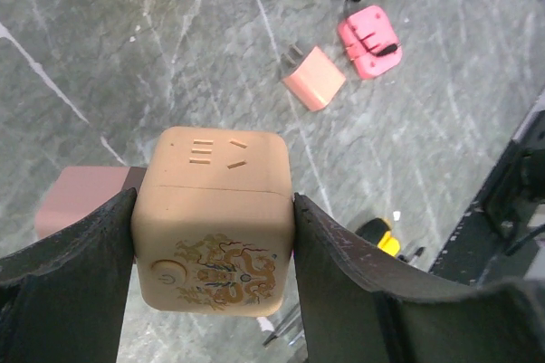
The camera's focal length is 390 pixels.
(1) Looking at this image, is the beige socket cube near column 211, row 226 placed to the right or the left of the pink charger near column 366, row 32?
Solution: Left.
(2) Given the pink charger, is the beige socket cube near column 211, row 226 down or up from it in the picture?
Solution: Down.
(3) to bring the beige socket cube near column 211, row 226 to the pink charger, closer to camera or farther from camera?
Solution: Farther.
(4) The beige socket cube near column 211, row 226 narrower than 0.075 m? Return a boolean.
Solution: True
